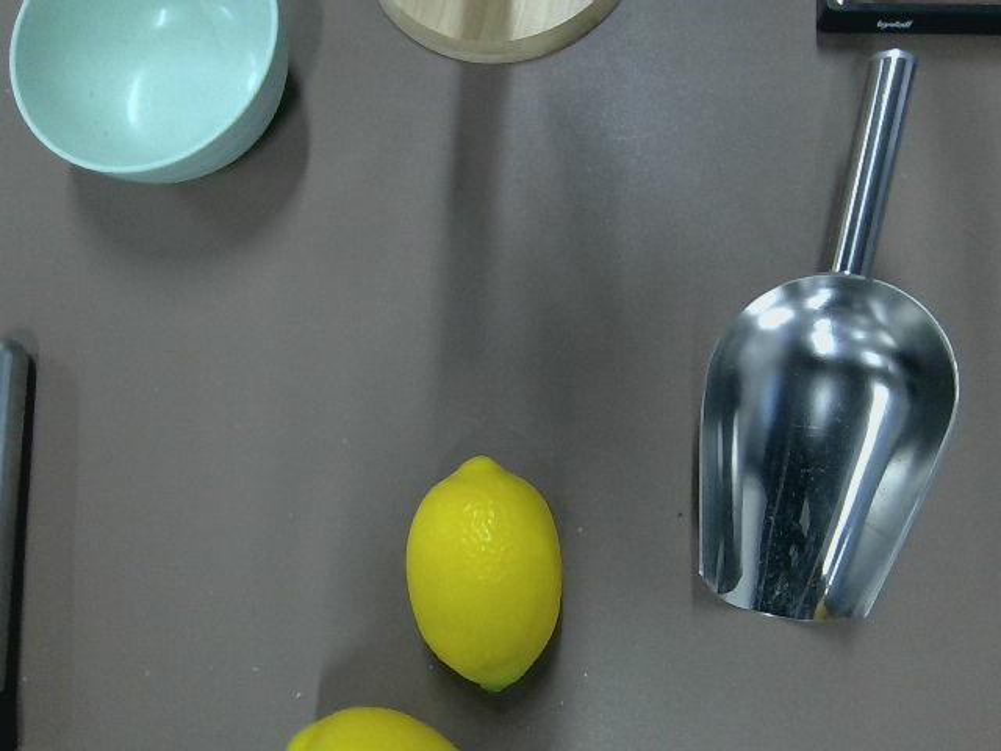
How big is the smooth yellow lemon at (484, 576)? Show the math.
Real size ≈ 9.1 cm
Edge pixels: (484, 457), (484, 687)
Size in pixels = 687 - 457 = 230 px
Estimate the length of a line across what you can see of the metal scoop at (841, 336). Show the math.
Real size ≈ 8.4 cm
Edge pixels: (753, 302), (955, 380)
Size in pixels = sqrt((955 - 753)^2 + (380 - 302)^2) = 217 px
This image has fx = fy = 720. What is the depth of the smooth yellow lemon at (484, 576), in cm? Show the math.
Depth = focal length * real size / size in pixels = 720 * 9.1 / 230 = 28.5 cm
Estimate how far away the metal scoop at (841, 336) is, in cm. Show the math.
Depth = focal length * real size / size in pixels = 720 * 8.4 / 217 = 27.9 cm
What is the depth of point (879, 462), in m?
0.298
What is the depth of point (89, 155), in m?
0.349
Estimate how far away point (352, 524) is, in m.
0.349
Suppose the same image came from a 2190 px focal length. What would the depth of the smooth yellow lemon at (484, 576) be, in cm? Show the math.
Depth = focal length * real size / size in pixels = 2190 * 9.1 / 230 = 86.6 cm
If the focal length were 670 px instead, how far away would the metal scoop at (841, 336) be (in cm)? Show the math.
Depth = focal length * real size / size in pixels = 670 * 8.4 / 217 = 25.9 cm
